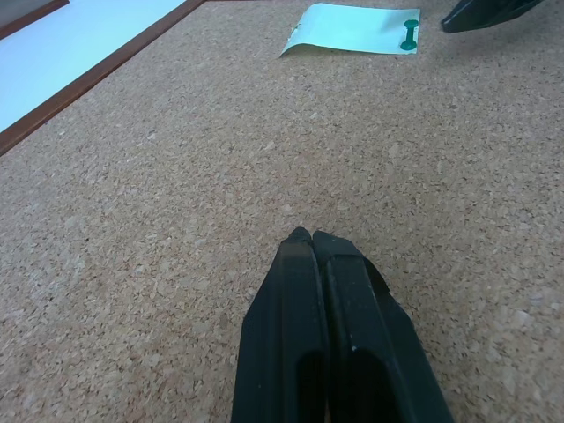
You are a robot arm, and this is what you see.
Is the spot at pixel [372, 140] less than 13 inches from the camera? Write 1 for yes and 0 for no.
1
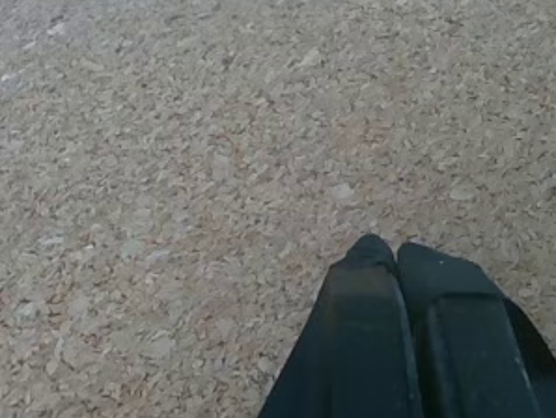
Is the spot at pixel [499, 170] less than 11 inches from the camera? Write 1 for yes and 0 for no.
1
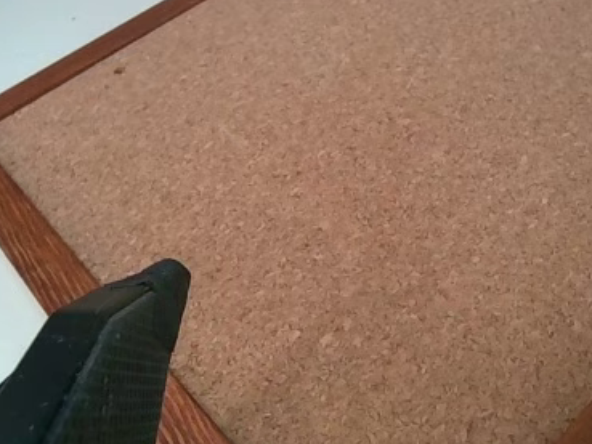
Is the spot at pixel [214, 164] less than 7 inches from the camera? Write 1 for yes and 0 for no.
0
